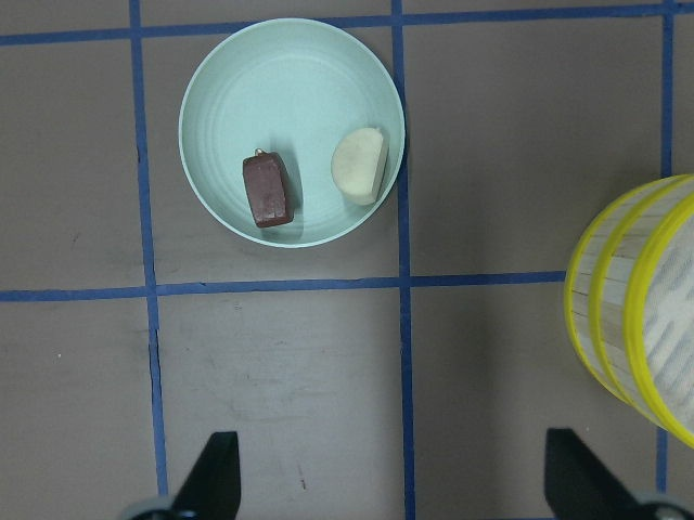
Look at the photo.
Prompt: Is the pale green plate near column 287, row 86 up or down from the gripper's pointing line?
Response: It's up in the gripper's frame.

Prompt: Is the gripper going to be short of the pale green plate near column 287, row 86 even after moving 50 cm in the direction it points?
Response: No

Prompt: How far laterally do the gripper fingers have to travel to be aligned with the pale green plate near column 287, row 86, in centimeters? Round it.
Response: It's 7 cm left.

